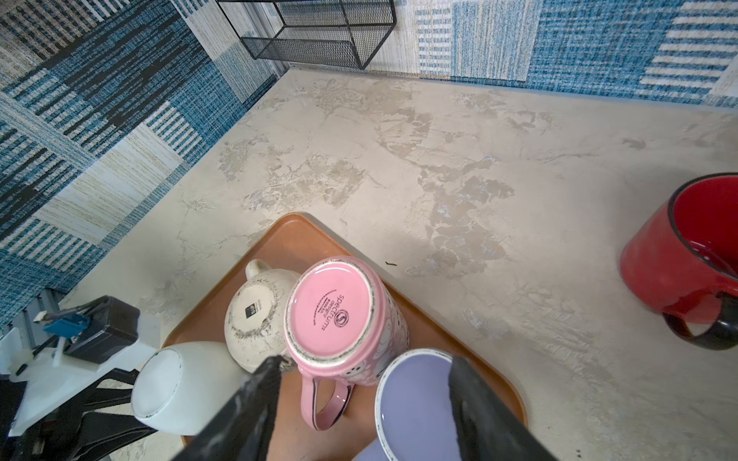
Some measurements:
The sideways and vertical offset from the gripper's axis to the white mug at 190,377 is 15 cm to the left and 13 cm down.
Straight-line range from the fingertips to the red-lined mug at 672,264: 26 cm.
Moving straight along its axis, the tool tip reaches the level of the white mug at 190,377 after 9 cm.
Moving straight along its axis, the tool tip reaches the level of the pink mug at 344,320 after 8 cm.
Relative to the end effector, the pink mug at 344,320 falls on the left.
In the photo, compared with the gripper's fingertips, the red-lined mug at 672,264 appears higher.
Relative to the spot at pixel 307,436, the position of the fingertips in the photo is higher.
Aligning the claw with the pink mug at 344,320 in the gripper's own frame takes 1 cm to the left and 6 cm down.
